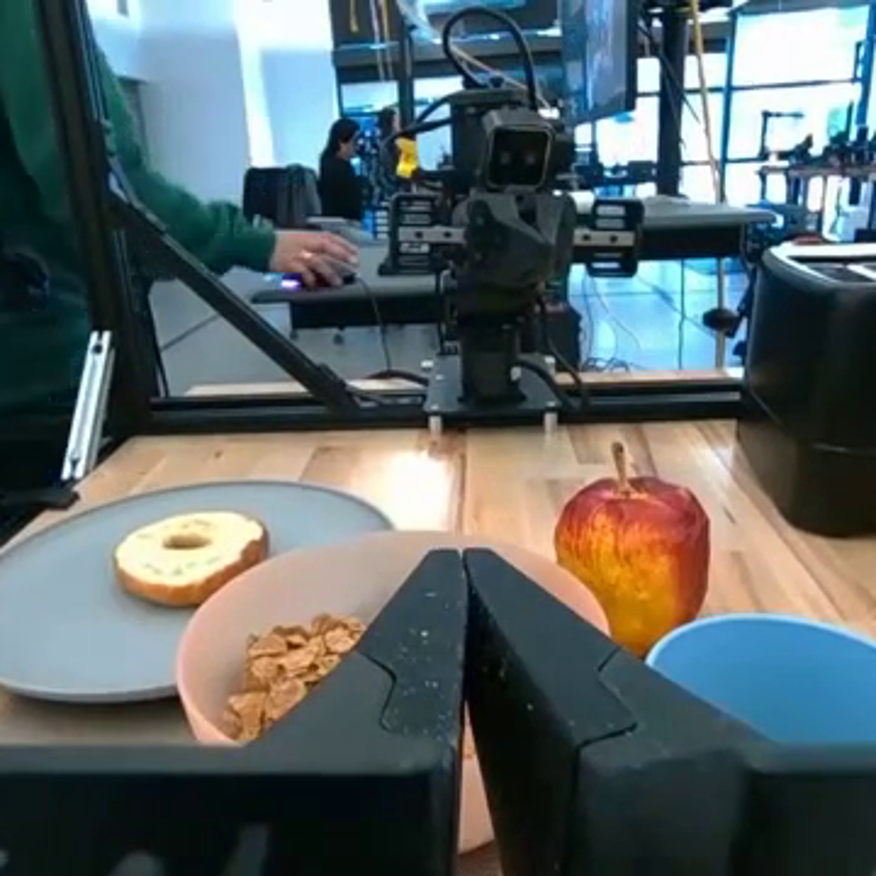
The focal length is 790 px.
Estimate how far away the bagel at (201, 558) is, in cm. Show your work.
True span ≈ 8.9 cm
Endpoints: (118, 567), (265, 552)
Span in the image = sqrt((265 - 118)^2 + (567 - 552)^2) = 148 px
Distance = focal length * true span / span in the image = 790 * 8.9 / 148 = 47.5 cm
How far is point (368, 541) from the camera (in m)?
0.388
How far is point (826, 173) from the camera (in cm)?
443.8
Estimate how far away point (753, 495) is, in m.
0.578
